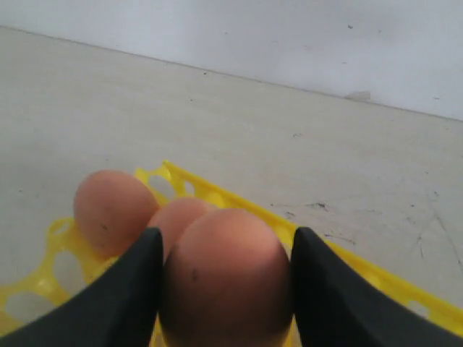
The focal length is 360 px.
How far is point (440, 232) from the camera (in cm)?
21.2
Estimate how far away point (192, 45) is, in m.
0.377
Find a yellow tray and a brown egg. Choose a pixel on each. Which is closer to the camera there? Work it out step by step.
Yellow tray: at (63, 238), depth ~ 19.6 cm
Brown egg: at (227, 283), depth ~ 9.2 cm
Comparison: 9.2 < 19.6
Closer: brown egg
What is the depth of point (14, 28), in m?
0.565
